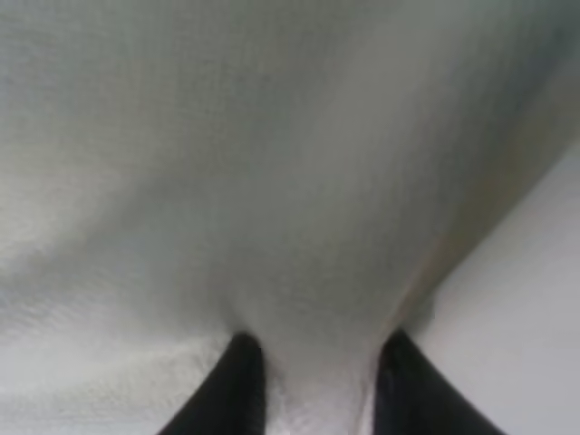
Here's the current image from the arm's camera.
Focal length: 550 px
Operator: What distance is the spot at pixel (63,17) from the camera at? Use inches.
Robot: The depth is 3.4 in.
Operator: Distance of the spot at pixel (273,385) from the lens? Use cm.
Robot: I'd say 11.9 cm.
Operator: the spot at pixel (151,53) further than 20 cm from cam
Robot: no
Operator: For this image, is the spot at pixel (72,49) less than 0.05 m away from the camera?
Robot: no
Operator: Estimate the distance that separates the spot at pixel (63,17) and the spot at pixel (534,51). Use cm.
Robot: Estimated: 7.6 cm.
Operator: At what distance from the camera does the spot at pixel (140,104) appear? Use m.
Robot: About 0.094 m from the camera.
